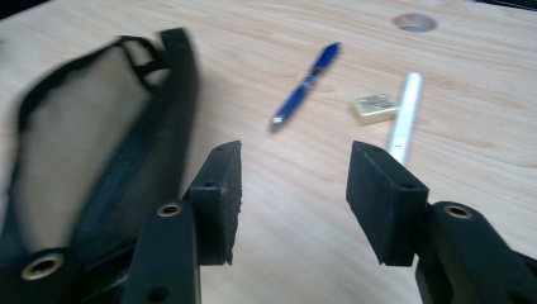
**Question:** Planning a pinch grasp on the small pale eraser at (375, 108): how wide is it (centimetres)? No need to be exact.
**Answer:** 2

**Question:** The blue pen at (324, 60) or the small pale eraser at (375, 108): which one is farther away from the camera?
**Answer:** blue pen

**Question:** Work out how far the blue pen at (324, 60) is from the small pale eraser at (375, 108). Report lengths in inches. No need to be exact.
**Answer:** 3

